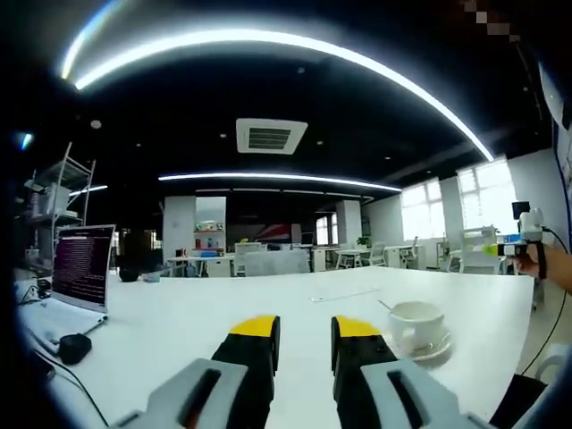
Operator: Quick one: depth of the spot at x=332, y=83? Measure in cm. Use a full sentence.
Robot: The depth of the spot at x=332, y=83 is 162 cm.
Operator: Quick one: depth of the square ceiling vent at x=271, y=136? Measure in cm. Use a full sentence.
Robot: The depth of the square ceiling vent at x=271, y=136 is 241 cm.
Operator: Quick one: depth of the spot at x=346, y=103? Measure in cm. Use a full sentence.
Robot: The depth of the spot at x=346, y=103 is 194 cm.
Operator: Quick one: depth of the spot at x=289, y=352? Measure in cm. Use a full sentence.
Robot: The depth of the spot at x=289, y=352 is 28 cm.
